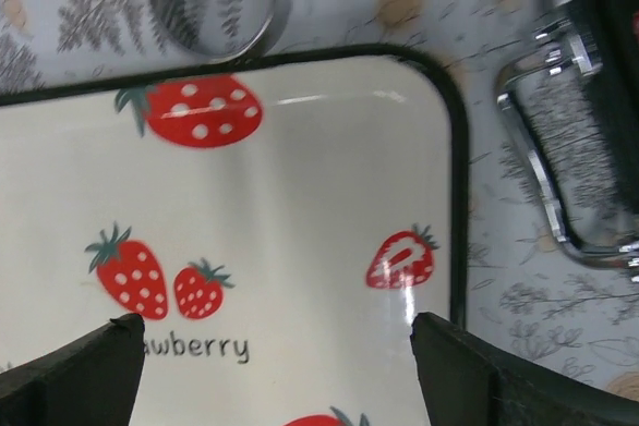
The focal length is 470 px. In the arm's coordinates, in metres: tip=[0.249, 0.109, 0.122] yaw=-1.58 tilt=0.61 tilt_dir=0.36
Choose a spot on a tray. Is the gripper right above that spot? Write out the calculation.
Tray: at (226, 201)
Spot straight below the gripper: (331, 235)
Offset right in the picture ≈ -0.060 m
Offset up in the picture ≈ 0.016 m
Picture right, in the arm's axes = (cos(yaw), sin(yaw)) = (cos(-1.58), sin(-1.58)) = (-0.009, -1.000)
Picture up, in the arm's axes = (-sin(yaw), cos(yaw)) = (1.000, -0.009)
Move = offset right * picture right + offset up * picture up = -0.060 * (-0.009, -1.000) + 0.016 * (1.000, -0.009) = (0.017, 0.060) m
Target = tip + move = (0.249, 0.109) + (0.017, 0.060) = (0.266, 0.169) m
Length of the move = sqrt(0.017^2 + 0.060^2) = 0.062 m
Lined up (within 0.02 m)? 0.062 >= 0.02, so no
